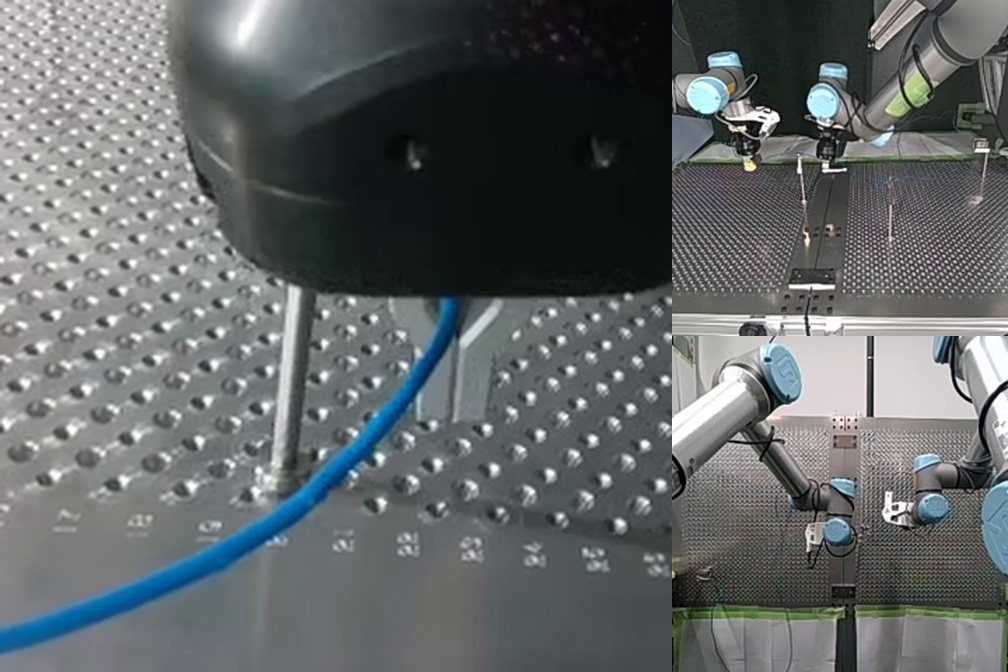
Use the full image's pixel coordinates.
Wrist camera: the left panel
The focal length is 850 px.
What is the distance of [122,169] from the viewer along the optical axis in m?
0.421

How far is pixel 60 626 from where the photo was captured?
0.732 ft

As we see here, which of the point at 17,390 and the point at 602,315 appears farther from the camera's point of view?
the point at 602,315

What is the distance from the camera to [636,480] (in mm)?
291

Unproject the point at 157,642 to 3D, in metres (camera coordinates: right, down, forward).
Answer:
(-0.046, 0.080, 0.222)

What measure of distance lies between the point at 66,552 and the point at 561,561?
146 mm

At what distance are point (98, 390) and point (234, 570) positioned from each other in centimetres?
8.7

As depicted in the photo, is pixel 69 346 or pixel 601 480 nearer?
pixel 601 480

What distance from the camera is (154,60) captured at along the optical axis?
533 millimetres

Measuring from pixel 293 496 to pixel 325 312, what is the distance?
0.105 metres

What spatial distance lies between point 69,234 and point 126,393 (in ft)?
0.345

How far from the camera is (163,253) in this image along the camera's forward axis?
36.9 centimetres

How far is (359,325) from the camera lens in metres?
0.342

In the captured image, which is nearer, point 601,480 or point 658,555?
point 658,555

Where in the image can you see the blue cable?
(206, 561)

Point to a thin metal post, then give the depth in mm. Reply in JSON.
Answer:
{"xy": [293, 378], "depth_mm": 247}

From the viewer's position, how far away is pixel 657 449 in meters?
0.305

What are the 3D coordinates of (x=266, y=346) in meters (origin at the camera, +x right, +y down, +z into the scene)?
(-0.026, 0.004, 0.326)

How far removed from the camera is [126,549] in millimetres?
244
